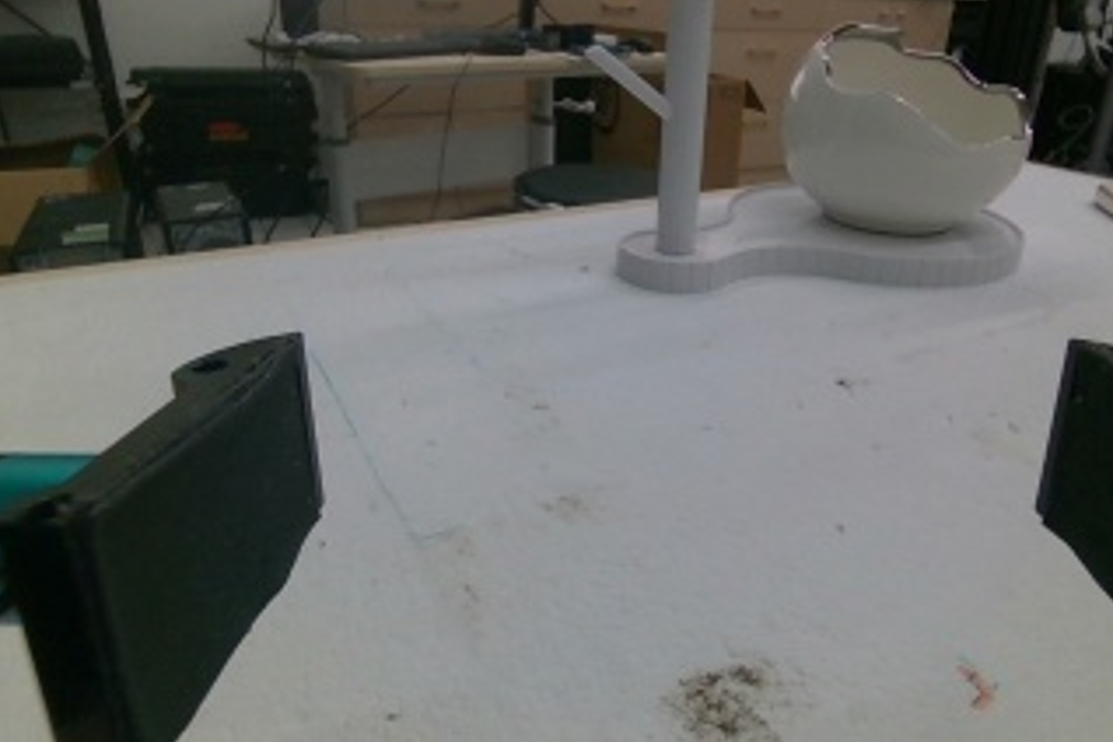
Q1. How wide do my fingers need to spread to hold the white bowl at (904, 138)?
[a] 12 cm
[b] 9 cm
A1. a

